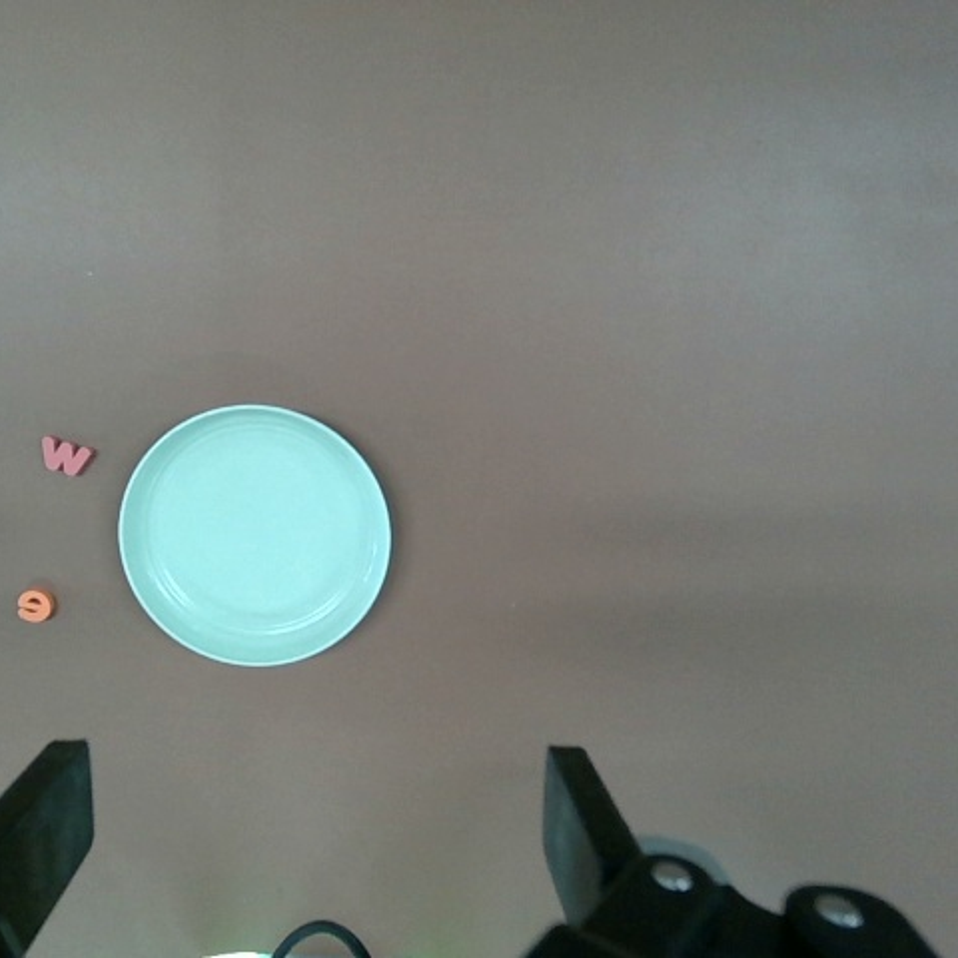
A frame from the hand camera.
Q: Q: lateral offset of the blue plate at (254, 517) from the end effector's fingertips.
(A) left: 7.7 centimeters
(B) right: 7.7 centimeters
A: A
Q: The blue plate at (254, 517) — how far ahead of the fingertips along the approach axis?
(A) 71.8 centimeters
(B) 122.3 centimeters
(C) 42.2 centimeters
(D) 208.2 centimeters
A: C
